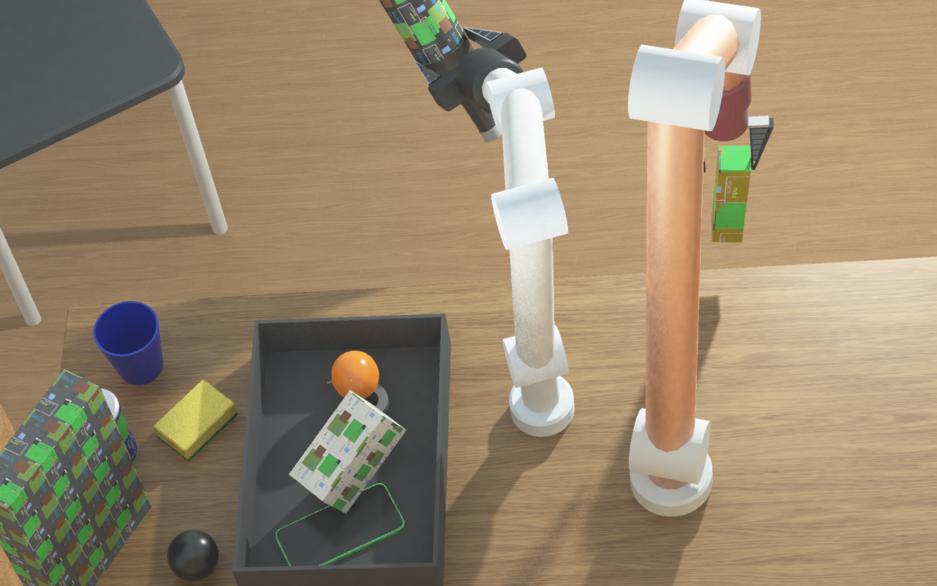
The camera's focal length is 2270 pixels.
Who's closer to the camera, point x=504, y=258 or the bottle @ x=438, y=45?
The bottle @ x=438, y=45
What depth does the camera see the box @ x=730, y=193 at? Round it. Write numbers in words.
Two hundred ninety-seven centimetres
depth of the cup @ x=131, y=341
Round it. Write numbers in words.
Three hundred fourteen centimetres
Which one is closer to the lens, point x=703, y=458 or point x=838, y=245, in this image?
Point x=703, y=458
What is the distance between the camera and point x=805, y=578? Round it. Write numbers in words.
Two hundred eighty-six centimetres
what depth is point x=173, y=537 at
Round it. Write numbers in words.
Two hundred ninety-eight centimetres
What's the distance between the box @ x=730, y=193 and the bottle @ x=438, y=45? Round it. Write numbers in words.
Forty-four centimetres
